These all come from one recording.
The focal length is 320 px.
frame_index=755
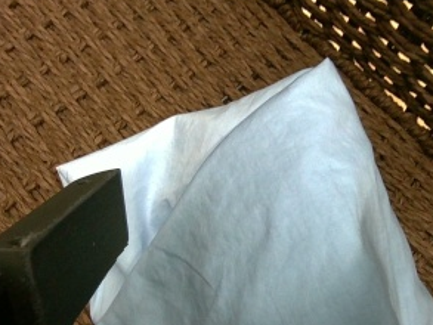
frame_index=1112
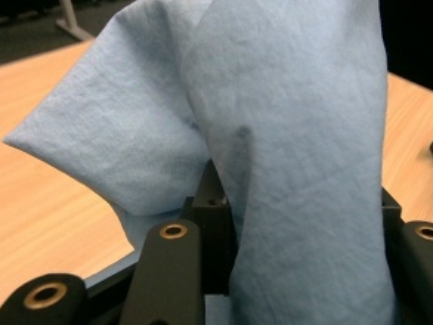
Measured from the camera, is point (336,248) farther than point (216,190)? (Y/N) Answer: N
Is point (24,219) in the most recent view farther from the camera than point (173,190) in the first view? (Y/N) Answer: Y
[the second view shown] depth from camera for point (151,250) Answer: 65 millimetres
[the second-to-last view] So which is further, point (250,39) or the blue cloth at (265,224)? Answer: point (250,39)
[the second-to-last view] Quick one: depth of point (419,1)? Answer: 121 millimetres
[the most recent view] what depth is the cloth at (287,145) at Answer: 61 millimetres
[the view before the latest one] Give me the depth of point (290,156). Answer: 112 millimetres
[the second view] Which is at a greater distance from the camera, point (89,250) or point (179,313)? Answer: point (89,250)
